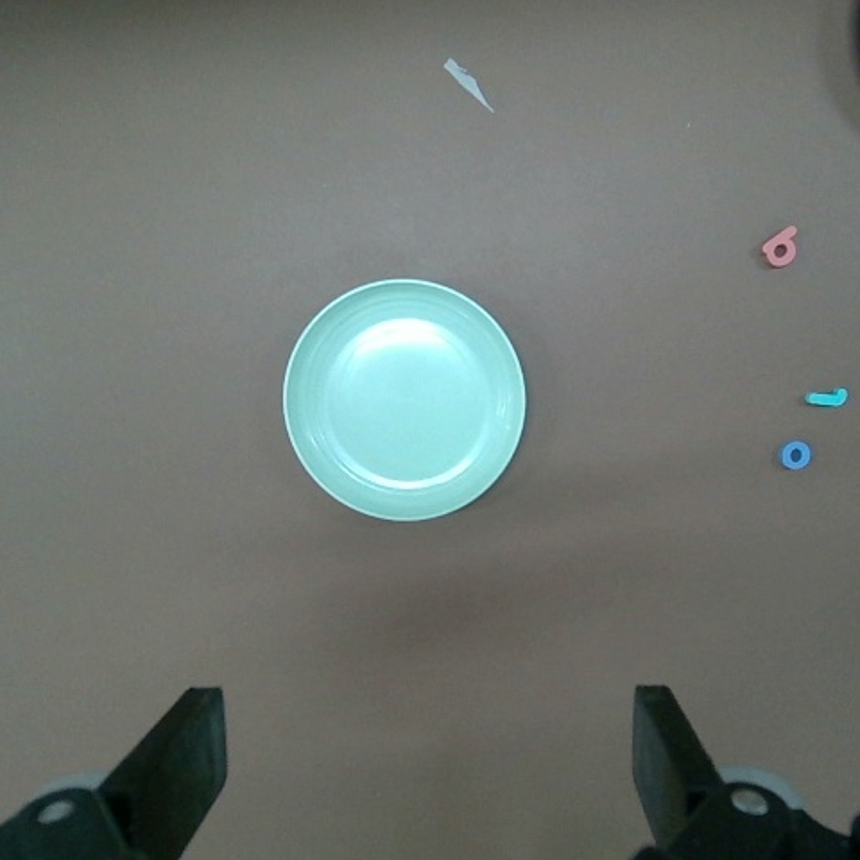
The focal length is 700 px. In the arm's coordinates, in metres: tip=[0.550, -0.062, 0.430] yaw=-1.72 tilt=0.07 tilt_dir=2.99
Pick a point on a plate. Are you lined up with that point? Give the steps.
Plate: pixel (404, 393)
Spot straight below the gripper: (462, 430)
Error right in the image ~ -0.048 m
Error up in the image ~ 0.033 m
Image right, in the arm's axes = (cos(yaw), sin(yaw)) = (cos(-1.72), sin(-1.72)) = (-0.149, -0.989)
Image up, in the arm's axes = (-sin(yaw), cos(yaw)) = (0.989, -0.149)
Move = error right * image right + error up * image up = -0.048 * (-0.149, -0.989) + 0.033 * (0.989, -0.149) = (0.040, 0.043) m
Target = tip + move = (0.550, -0.062) + (0.040, 0.043) = (0.590, -0.019) m
Distance to move = sqrt(0.040**2 + 0.043**2) = 0.059 m
Lined up (within 0.02 m)? 0.059 >= 0.02, so no
